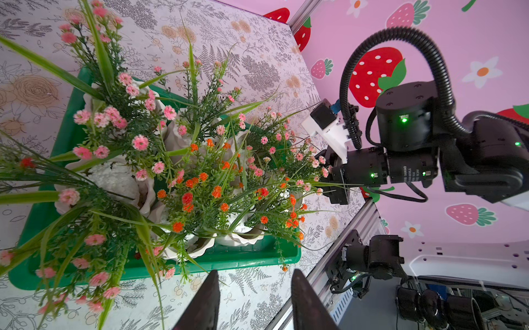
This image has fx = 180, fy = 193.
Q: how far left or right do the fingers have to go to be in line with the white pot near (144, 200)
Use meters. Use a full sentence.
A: The off-center distance of the white pot near (144, 200) from the gripper centerline is 0.142 meters to the left.
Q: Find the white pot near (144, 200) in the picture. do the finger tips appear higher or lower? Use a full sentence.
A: The finger tips are lower in the picture.
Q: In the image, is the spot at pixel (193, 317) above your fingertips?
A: No.
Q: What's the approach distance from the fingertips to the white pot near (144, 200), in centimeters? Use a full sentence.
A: Looking down the gripper's axis, the fingertips are behind the white pot near (144, 200) by 12.9 centimeters.
